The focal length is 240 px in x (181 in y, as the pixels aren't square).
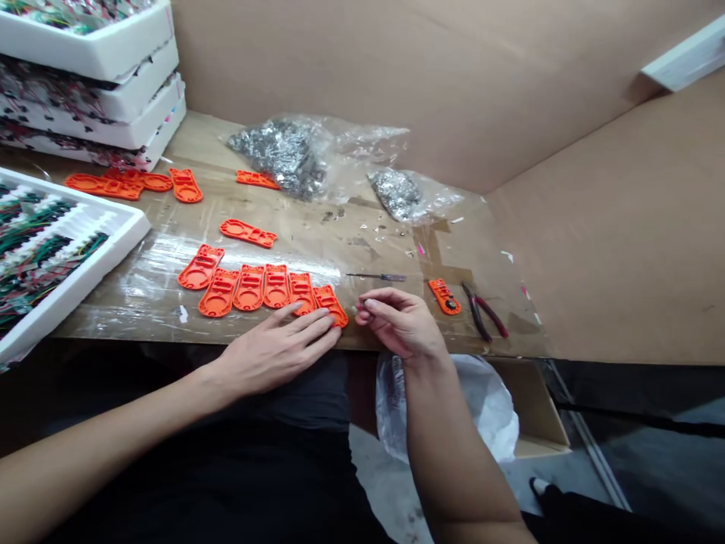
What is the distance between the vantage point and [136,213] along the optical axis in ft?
0.84

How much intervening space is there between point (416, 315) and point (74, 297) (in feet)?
1.32

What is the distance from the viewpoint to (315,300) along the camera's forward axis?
0.36 meters

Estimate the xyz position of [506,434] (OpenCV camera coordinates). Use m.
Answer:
(0.305, 0.475, 0.600)

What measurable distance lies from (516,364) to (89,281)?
102.9cm

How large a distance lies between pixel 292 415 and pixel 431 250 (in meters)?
0.48

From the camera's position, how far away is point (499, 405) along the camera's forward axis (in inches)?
24.16

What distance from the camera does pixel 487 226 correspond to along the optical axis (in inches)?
28.88

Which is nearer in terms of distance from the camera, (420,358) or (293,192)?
(420,358)

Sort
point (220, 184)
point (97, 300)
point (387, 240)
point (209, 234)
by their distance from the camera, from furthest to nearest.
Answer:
point (387, 240), point (220, 184), point (209, 234), point (97, 300)

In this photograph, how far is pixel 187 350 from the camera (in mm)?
549

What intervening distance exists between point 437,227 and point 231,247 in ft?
1.57

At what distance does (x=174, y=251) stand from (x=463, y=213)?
69.8cm

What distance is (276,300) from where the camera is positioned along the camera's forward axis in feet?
1.09

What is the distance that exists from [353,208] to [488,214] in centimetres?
44.3

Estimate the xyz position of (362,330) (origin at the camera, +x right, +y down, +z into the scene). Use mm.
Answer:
(-2, 121, 383)

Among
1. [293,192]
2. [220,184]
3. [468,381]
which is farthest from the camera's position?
[468,381]

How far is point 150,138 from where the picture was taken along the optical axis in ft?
0.99

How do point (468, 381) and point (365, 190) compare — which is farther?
point (468, 381)

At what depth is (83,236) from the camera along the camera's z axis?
0.22 metres

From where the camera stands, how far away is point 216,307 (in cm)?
28.2

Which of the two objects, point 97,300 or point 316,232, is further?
point 316,232

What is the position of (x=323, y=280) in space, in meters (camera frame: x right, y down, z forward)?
(-0.067, 0.018, 0.393)
